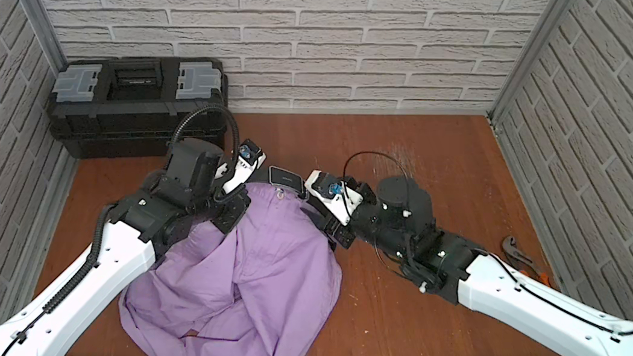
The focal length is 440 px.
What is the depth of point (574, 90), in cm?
96.0
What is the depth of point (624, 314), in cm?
82.8
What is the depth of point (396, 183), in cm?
60.1
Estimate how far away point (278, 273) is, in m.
0.842
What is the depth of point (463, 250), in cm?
57.6
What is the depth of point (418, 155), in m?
1.143
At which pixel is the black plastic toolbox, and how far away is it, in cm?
(97, 108), 99.8 cm
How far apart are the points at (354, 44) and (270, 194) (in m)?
0.502
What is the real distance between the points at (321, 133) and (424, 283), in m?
0.677
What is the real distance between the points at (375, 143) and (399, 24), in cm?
30.6
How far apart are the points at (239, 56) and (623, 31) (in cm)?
81.2
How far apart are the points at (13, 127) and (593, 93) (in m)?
1.228
